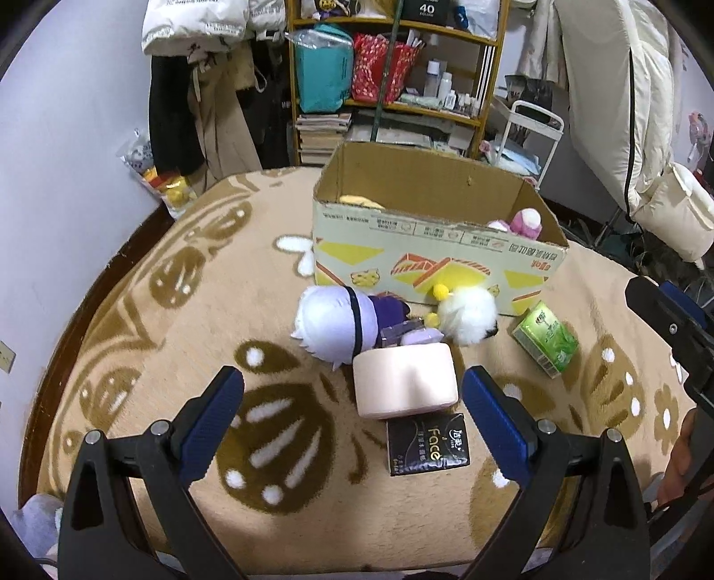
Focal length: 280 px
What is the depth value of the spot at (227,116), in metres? 0.760 metres.
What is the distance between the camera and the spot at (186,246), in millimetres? Close to 329 millimetres.
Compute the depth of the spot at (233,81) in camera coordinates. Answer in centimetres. Approximately 68.0 centimetres.
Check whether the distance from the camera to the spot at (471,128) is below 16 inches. No.
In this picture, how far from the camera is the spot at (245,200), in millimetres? 405 millimetres.
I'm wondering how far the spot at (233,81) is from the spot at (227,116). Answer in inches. Straight line: 5.3 inches.
